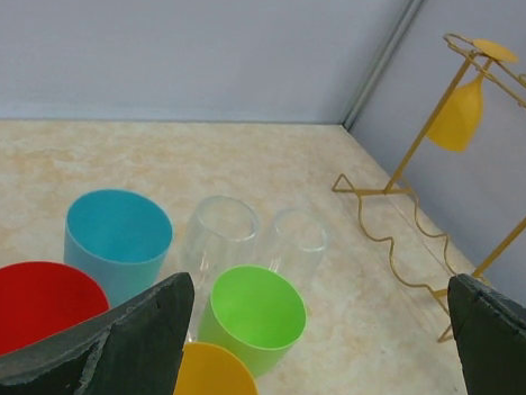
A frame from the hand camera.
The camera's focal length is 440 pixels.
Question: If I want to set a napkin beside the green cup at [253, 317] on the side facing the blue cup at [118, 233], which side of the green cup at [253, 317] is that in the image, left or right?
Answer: Left.

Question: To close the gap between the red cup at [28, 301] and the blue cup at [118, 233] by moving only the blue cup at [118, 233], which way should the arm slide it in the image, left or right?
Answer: Left.

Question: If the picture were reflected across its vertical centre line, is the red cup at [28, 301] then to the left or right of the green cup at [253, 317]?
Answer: Right.

